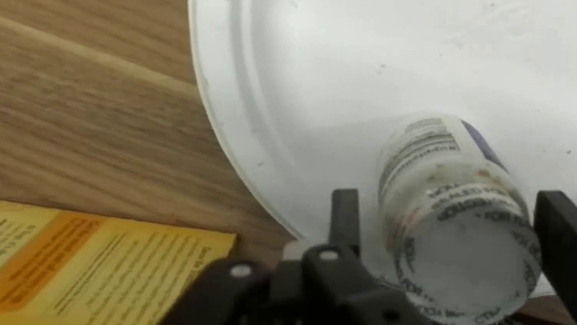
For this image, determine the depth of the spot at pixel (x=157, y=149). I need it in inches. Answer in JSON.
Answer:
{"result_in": 9.6}
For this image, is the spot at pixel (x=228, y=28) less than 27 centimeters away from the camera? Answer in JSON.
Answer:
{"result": true}
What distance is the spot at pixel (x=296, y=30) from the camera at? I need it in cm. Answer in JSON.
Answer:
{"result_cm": 21.4}
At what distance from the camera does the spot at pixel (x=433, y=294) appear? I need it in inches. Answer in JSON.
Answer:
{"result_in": 6.2}
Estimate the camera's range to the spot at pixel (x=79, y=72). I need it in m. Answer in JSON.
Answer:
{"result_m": 0.237}
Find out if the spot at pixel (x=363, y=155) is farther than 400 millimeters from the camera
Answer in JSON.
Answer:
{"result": false}
